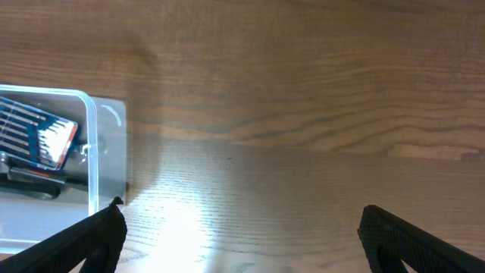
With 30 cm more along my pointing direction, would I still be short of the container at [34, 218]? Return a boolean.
False
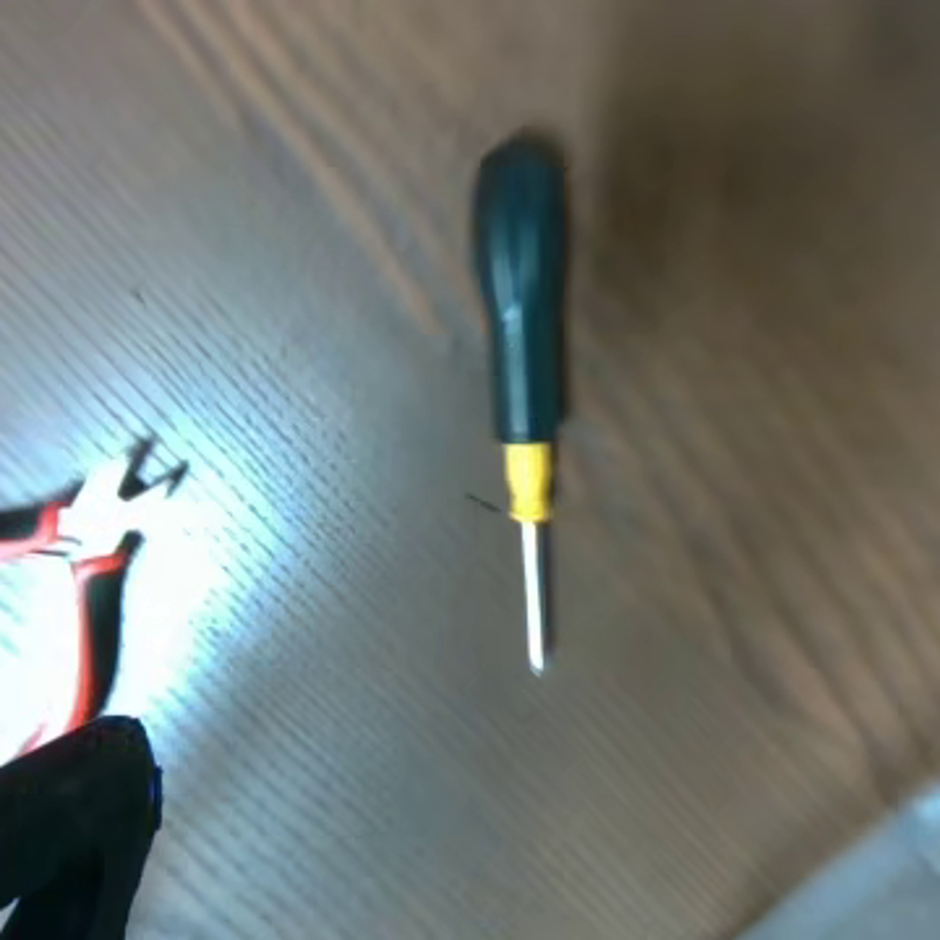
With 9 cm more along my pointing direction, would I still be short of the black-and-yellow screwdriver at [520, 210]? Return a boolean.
True
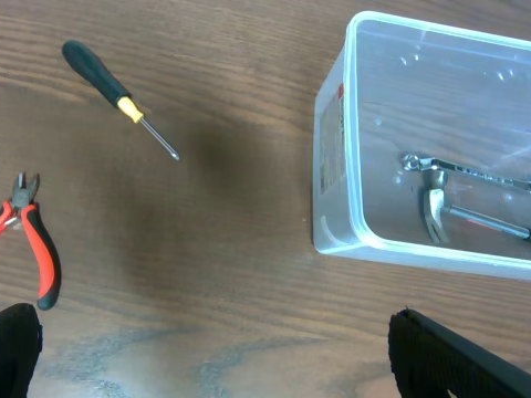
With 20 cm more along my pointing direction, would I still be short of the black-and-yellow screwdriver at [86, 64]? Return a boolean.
True
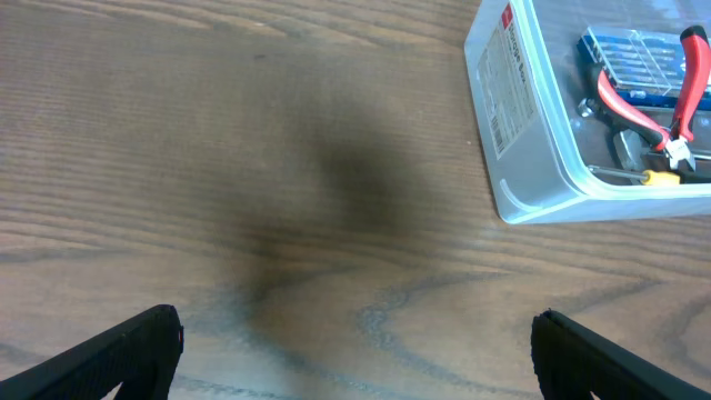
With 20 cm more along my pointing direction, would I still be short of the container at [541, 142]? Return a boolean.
False
